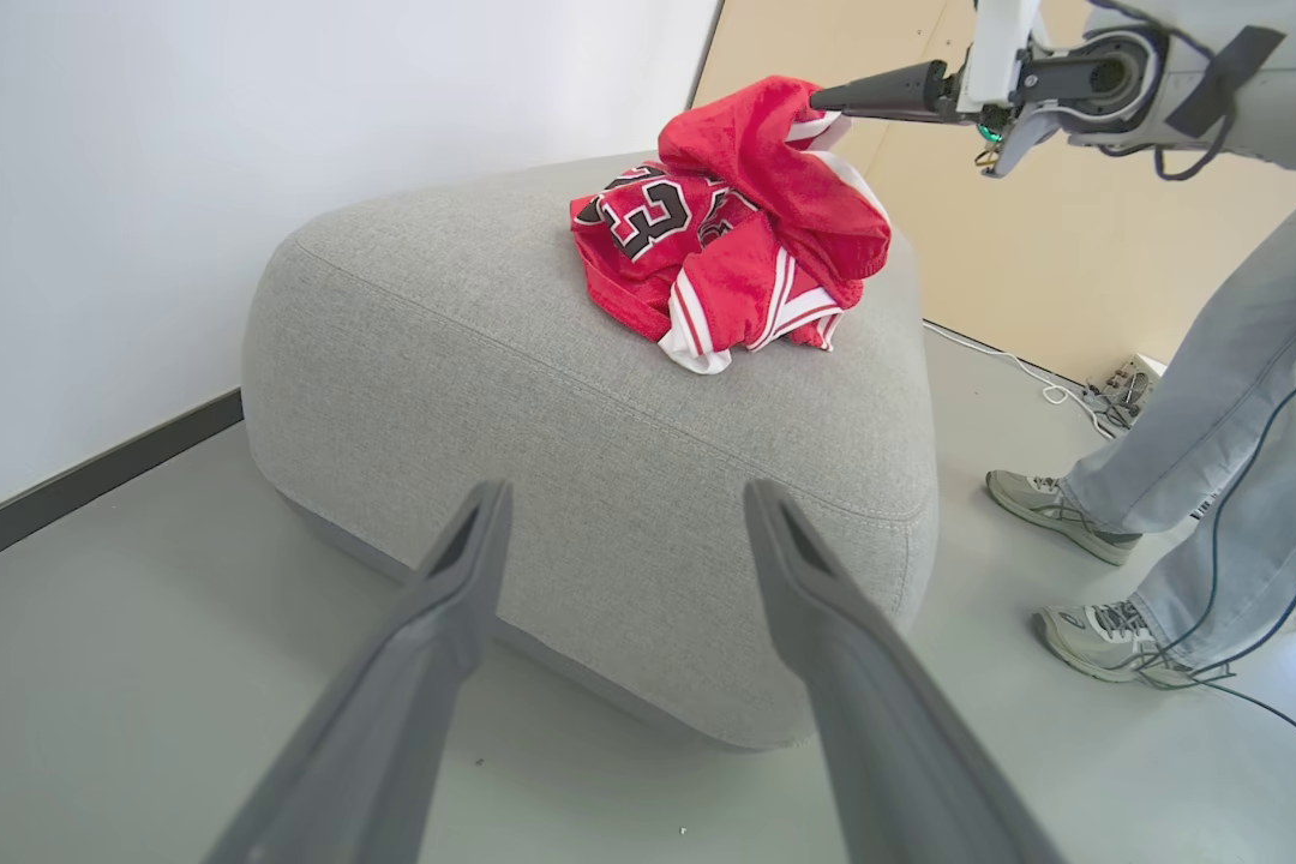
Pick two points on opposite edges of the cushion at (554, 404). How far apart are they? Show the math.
Physical size ≈ 49.2 cm
Endpoints: (253, 304), (935, 531)
Size in the image = √((935 - 253)² + (531 - 304)²) = 719 px
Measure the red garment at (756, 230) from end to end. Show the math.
Physical size ≈ 18.8 cm
Endpoints: (590, 296), (866, 187)
Size in the image = √((866 - 590)² + (296 - 187)²) = 297 px
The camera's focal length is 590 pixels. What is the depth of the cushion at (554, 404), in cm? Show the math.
Distance from the camera = focal length · physical size / size in the image = 590 · 49.2 / 719 = 40.4 cm
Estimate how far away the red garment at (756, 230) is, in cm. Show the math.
Distance from the camera = focal length · physical size / size in the image = 590 · 18.8 / 297 = 37.3 cm
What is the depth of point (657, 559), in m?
0.363
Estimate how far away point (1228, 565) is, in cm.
68.6
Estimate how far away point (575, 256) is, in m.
0.441
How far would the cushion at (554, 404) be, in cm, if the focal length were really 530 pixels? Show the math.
Distance from the camera = focal length · physical size / size in the image = 530 · 49.2 / 719 = 36.3 cm
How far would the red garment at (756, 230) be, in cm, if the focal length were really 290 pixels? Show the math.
Distance from the camera = focal length · physical size / size in the image = 290 · 18.8 / 297 = 18.4 cm
